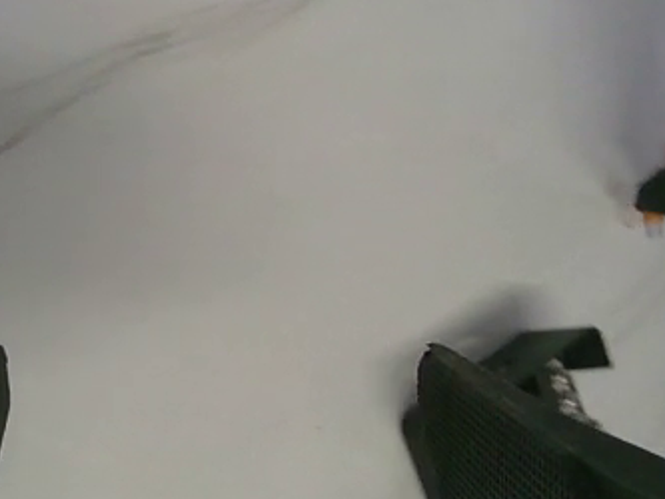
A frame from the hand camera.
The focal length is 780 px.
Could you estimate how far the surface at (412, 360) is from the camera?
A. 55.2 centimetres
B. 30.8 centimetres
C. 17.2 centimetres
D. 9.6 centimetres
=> B
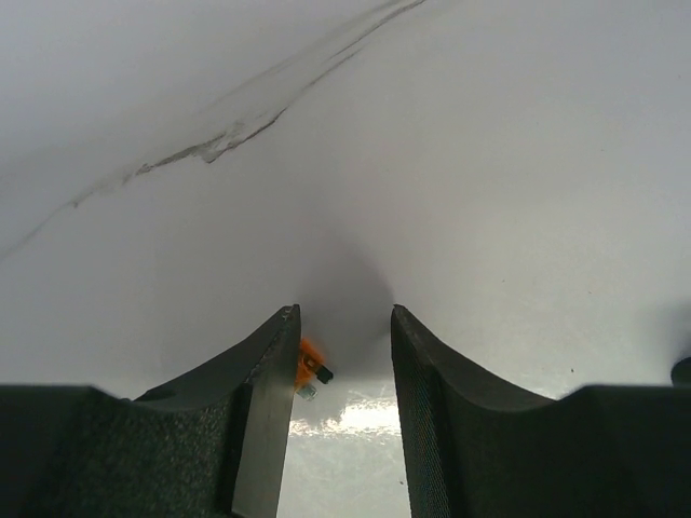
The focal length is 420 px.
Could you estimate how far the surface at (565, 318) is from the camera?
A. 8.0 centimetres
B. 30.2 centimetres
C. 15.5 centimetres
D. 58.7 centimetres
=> C
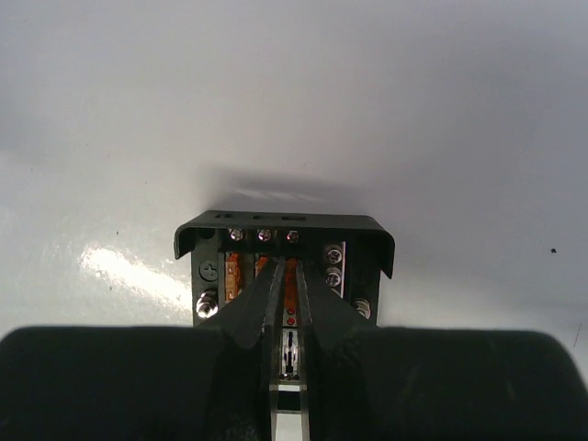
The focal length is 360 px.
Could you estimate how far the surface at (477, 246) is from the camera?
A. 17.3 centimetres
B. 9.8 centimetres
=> A
